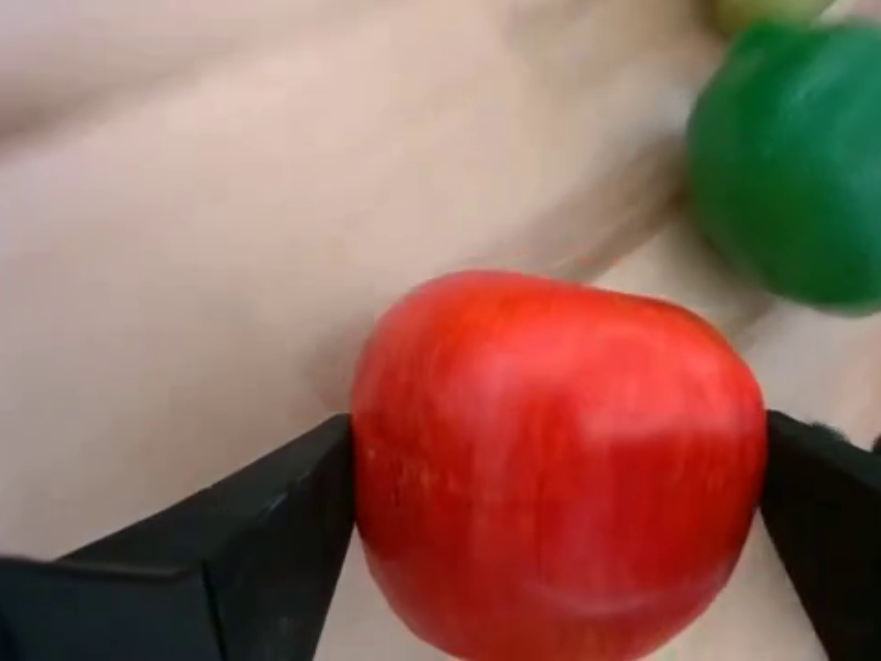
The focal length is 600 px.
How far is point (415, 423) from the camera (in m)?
0.09
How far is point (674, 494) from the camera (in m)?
0.08
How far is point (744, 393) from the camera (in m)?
0.09
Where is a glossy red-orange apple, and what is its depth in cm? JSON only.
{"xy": [558, 467], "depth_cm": 7.9}
